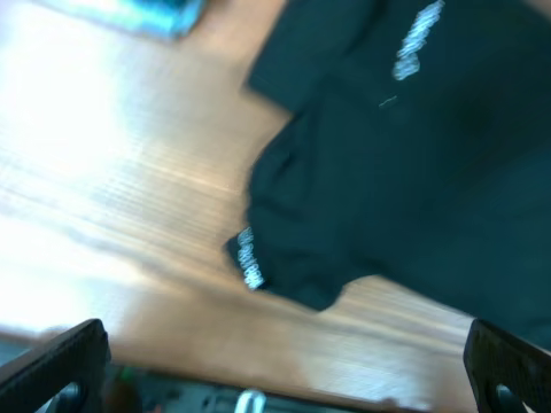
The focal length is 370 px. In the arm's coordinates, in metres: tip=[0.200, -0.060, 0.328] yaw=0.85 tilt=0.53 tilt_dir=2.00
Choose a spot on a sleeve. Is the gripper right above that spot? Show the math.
Sleeve: pixel (320, 26)
Going straight down, the gripper lands at: (220, 242)
Gap right in the image ≈ 0.110 m
Gap up in the image ≈ 0.249 m
Image right, in the arm's axes = (cos(yaw), sin(yaw)) = (cos(0.85), sin(0.85)) = (0.660, 0.751)
Image up, in the arm's axes = (-sin(yaw), cos(yaw)) = (-0.751, 0.660)
Move = gap right × image right + gap up × image up = 0.110 × (0.660, 0.751) + 0.249 × (-0.751, 0.660) = (-0.114, 0.247) m
New position = tip + move = (0.200, -0.060) + (-0.114, 0.247) = (0.086, 0.187) m
Length of the move = √((-0.114)² + 0.247²) = 0.272 m
Lined up (within 0.02 m)? 0.272 ≥ 0.02, so no
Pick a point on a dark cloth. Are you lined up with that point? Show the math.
Dark cloth: pixel (448, 179)
Going straight down, the gripper lands at: (220, 242)
Gap right in the image ≈ 0.285 m
Gap up in the image ≈ 0.079 m
Image right, in the arm's axes = (cos(yaw), sin(yaw)) = (cos(0.85), sin(0.85)) = (0.660, 0.751)
Image up, in the arm's axes = (-sin(yaw), cos(yaw)) = (-0.751, 0.660)
Move = gap right × image right + gap up × image up = 0.285 × (0.660, 0.751) + 0.079 × (-0.751, 0.660) = (0.129, 0.266) m
New position = tip + move = (0.200, -0.060) + (0.129, 0.266) = (0.329, 0.206) m
Length of the move = √(0.129² + 0.266²) = 0.296 m
Lined up (within 0.02 m)? 0.296 ≥ 0.02, so no
